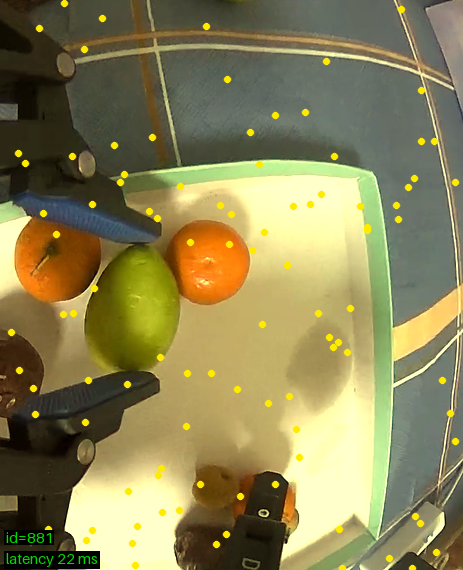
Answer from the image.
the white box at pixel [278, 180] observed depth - 164mm
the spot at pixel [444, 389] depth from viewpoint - 267mm
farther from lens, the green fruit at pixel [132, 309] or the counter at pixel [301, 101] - the counter
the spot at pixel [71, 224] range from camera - 91mm
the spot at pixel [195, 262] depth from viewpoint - 134mm
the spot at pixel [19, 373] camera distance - 111mm
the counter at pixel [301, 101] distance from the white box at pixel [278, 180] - 60mm
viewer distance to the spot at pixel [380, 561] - 260mm
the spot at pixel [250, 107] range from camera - 168mm
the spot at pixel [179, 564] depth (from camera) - 149mm
